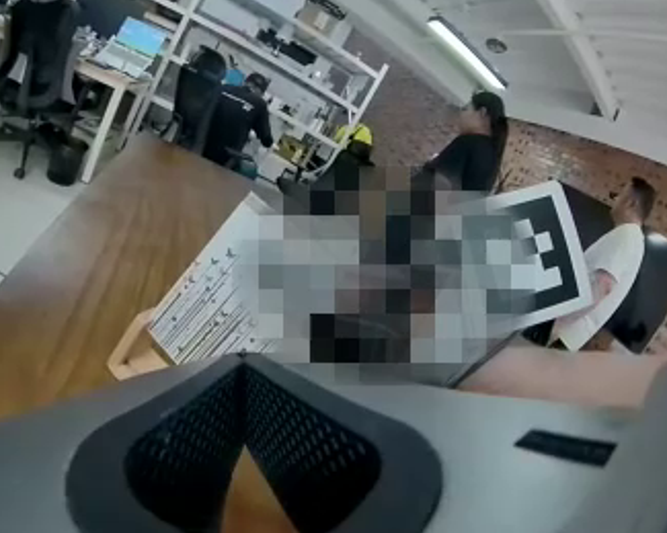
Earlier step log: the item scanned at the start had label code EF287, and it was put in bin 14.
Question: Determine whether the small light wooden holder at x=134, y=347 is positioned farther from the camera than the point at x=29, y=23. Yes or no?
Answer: no

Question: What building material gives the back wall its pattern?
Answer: Brick

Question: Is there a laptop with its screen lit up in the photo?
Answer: Yes, an open laptop with a lit screen is at the upper left.

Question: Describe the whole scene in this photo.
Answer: The view is tilted and shows an indoor workspace with a wooden surface, white shelving, office chairs and a laptop. Several people are in the background, and part of the middle of the picture is hidden by pixelation. Dark gripper parts fill the bottom edge.

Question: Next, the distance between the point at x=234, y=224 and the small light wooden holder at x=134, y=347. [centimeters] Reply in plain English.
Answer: distance from the point at x=234, y=224 to the small light wooden holder at x=134, y=347 is roughly 13.7 centimeters

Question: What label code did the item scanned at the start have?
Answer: The item's label code was EF287.

